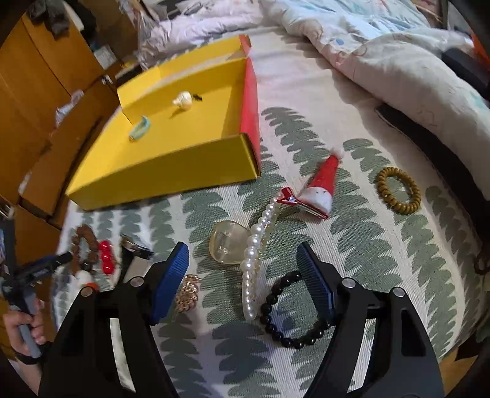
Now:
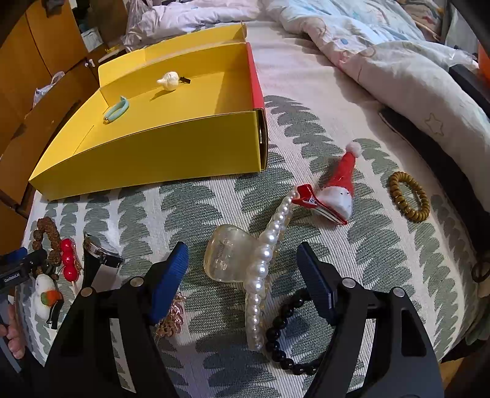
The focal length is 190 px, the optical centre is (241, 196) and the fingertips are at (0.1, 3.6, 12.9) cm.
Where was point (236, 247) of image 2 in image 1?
[235, 238]
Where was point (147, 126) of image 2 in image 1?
[166, 150]
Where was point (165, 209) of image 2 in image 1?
[185, 212]
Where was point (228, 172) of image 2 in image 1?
[232, 180]
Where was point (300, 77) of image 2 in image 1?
[299, 85]
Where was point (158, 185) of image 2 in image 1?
[179, 193]
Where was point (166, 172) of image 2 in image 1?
[184, 184]
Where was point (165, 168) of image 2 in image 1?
[183, 181]
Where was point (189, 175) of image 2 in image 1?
[202, 185]
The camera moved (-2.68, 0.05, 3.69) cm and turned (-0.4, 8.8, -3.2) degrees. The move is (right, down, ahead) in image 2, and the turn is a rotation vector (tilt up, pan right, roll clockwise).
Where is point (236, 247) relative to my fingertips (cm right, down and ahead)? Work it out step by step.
In image 1: (235, 238)
Lens distortion: small
Without the rotation = (235, 238) rotated by (0.4, -8.8, 3.2) degrees = (203, 236)
Parallax in x = 203 − 236 = -33 px
Pixels from centre = 203 − 241 = -38 px
Depth = (focal length × move right − pixels from centre × move ahead) ÷ parallax = (190 × (-2.68) − (-38) × 3.69) ÷ (-33) = (-509.2 − (-140.22)) ÷ (-33) = -368.98 ÷ (-33) = 11.2 cm
Right of the camera = (x − centre x) × depth ÷ focal length = (236 − 241) × 11.2 ÷ 190 = -0.3 cm
Down from the camera = (y − centre y) × depth ÷ focal length = (247 − 196) × 11.2 ÷ 190 = 3.0 cm
From the fingertips = (right, down, depth) − fingertips = (-0.3, 3.0, 11.2) − (0.1, 3.6, 12.9) = (-0.4, -0.6, -1.7) cm
Would closing now pinch that exact spot? maybe
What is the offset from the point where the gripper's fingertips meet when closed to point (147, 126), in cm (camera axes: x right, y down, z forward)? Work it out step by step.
In image 1: (166, 150)
Lens distortion: too large to triangulate
Estimated depth ≈ 21.0 cm
Right of the camera ≈ -12.1 cm
Down from the camera ≈ -9.0 cm
From the fingertips = (right, down, depth) − fingertips = (-12.1, -9.0, 21.0) − (0.1, 3.6, 12.9) = (-12.2, -12.6, 8.1) cm
Would closing now pinch that exact spot? no
